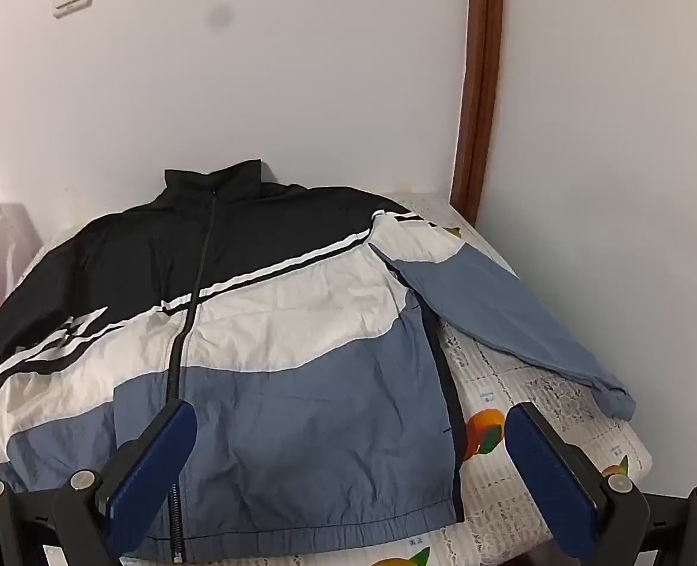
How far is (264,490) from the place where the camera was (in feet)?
0.852

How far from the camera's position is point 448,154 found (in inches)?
30.57

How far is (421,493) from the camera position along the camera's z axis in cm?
26.7

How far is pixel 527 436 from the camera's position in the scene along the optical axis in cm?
8.8

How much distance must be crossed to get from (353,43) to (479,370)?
620 mm

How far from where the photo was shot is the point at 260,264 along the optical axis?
1.795 feet

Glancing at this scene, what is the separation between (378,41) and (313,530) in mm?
770

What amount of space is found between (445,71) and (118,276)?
2.435ft

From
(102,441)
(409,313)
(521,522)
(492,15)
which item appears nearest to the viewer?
(521,522)

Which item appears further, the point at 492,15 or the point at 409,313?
the point at 492,15

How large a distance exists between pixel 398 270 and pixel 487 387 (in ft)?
0.684

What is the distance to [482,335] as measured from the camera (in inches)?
16.60

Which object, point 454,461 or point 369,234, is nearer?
point 454,461

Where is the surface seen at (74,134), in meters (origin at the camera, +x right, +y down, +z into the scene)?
(-0.569, -0.314, 0.552)

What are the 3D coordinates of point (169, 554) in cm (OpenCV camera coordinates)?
(-14.5, 21.9, 20.7)

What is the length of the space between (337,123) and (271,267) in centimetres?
34.9

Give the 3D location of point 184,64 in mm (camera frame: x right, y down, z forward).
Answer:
(-309, -416, 550)

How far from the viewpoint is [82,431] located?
11.23 inches

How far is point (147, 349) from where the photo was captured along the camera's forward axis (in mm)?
371

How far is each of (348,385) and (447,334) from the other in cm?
14.9

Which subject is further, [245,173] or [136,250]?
[245,173]

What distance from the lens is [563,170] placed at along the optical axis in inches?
20.07

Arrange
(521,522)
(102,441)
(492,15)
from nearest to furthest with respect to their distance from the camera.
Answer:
(521,522), (102,441), (492,15)
